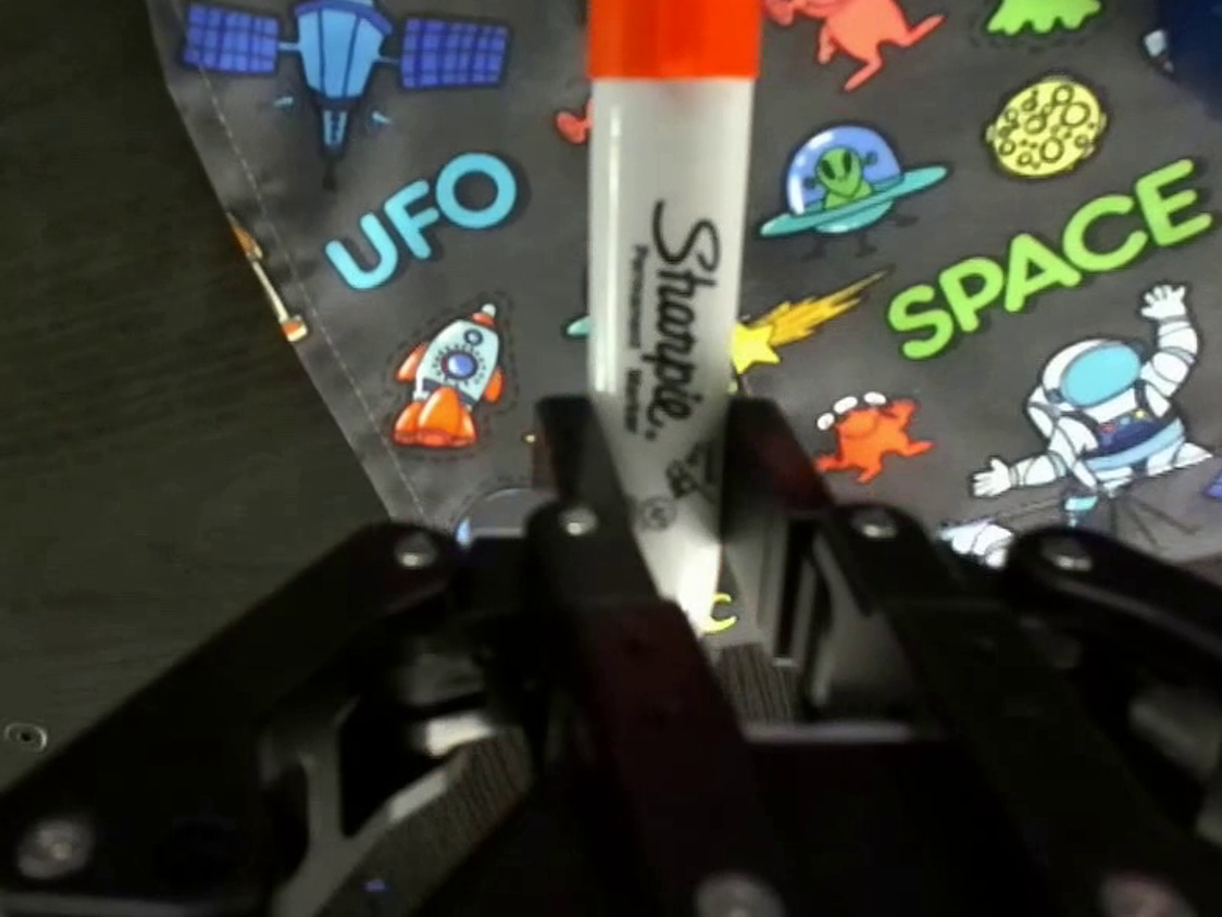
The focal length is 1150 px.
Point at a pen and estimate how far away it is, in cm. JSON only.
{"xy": [672, 182], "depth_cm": 15.3}
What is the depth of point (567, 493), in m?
0.141
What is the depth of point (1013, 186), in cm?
25.7
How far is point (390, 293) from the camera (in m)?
0.274
